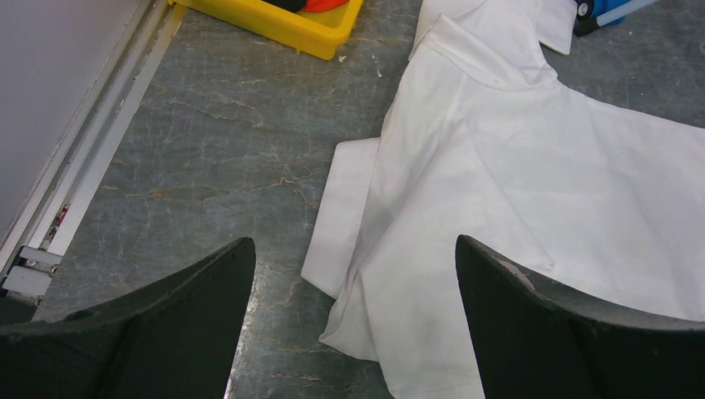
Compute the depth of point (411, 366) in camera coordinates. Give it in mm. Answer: 334 millimeters.
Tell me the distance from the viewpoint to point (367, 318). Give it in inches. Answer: 12.9 inches.
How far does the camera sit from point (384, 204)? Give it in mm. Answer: 384 millimeters.
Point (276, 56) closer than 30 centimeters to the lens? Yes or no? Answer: No.
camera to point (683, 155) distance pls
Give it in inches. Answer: 18.3 inches.
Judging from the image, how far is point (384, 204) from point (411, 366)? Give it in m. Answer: 0.161 meters.
